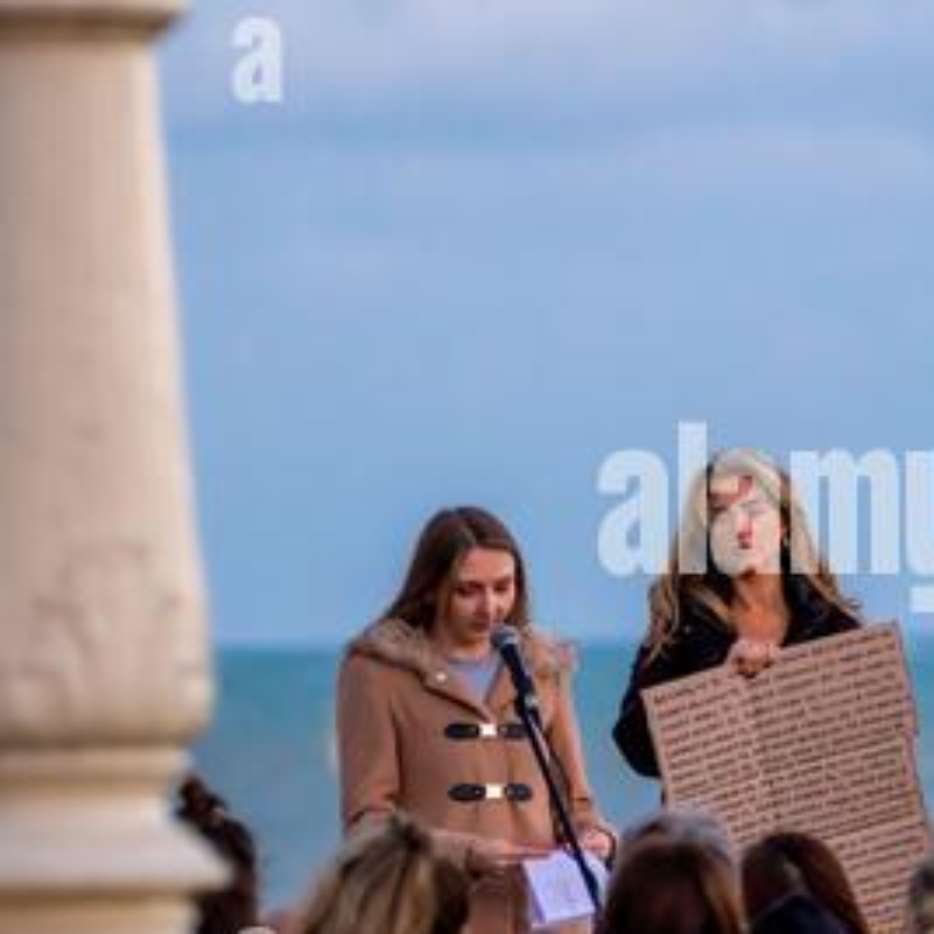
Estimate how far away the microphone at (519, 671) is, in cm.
1570.3
